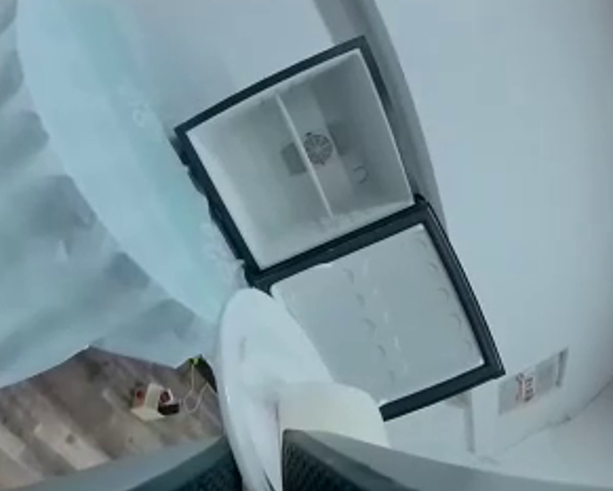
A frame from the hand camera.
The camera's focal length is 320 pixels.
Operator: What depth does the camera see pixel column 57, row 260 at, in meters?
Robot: 0.342 meters
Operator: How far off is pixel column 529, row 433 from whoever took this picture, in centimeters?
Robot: 209.6 centimeters
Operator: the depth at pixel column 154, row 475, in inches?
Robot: 2.5 inches
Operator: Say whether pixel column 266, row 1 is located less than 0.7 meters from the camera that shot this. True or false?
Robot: false
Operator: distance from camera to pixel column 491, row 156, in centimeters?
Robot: 123.2 centimeters
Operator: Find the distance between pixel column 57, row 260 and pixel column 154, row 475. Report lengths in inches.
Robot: 15.7 inches
